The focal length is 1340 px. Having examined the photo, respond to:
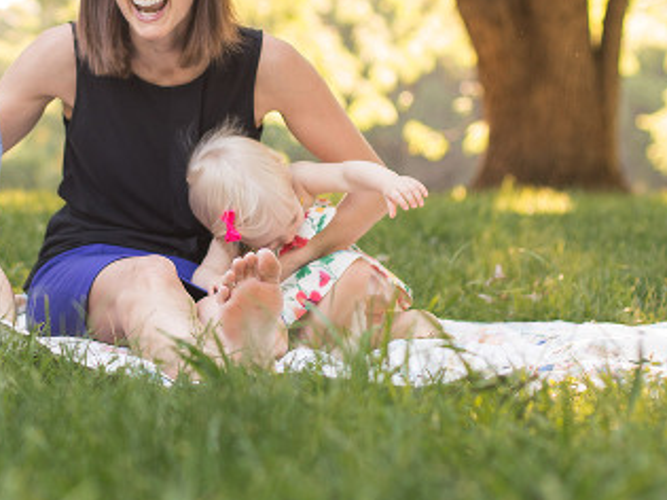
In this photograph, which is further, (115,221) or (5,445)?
(115,221)

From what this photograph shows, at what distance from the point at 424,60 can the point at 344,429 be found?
64.9 feet

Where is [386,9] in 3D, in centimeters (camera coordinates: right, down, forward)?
(122, -557, 3105)

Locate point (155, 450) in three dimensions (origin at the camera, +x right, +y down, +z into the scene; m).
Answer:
(-0.25, 0.28, 1.91)

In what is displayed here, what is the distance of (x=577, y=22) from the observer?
9839 mm

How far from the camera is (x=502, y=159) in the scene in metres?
10.1

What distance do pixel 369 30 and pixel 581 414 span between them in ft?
74.5

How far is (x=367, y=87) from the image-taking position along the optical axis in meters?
23.2

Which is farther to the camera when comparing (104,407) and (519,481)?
(104,407)

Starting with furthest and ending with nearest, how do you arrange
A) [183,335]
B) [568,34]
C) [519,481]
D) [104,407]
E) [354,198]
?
[568,34] → [354,198] → [183,335] → [104,407] → [519,481]

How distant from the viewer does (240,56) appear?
12.1 ft

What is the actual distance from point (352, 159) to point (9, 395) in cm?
162

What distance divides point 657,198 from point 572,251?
3.60 meters

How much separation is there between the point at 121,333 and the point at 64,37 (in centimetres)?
98

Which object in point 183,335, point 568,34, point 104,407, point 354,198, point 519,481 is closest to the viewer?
point 519,481

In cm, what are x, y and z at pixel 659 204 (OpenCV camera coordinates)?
(181, -27, 779)

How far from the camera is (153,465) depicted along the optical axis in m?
1.88

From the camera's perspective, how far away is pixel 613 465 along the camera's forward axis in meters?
1.82

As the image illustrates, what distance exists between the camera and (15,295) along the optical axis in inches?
149

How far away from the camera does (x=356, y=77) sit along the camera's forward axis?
76.7 feet

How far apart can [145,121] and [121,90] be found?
0.12 metres

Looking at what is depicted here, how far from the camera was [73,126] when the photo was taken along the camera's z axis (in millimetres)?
3690
